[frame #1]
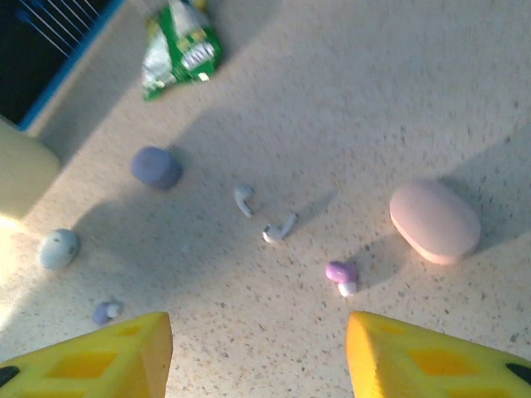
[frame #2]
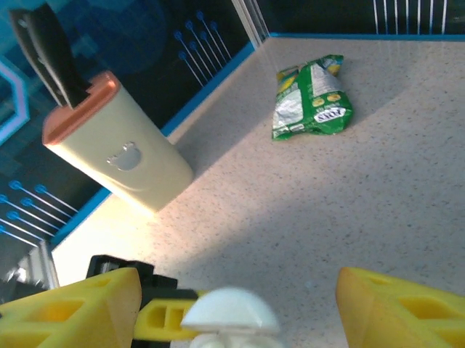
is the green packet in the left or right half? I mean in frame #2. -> right
